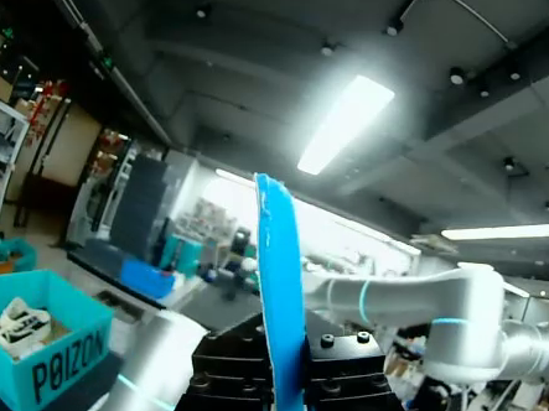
| depth of the spot at x=222, y=323 | 131 cm |
| depth of the spot at x=492, y=374 | 22 cm |
| depth of the spot at x=341, y=223 | 617 cm |
| depth of the spot at x=191, y=95 | 476 cm |
| depth of the spot at x=350, y=232 | 614 cm |
